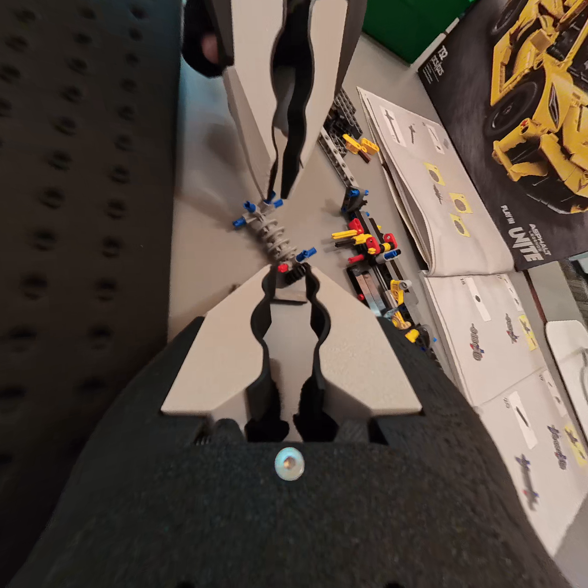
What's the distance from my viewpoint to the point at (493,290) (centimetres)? 31.5
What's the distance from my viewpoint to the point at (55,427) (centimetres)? 9.3
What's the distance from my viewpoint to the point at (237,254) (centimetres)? 17.1
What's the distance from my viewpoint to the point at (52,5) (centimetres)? 14.0
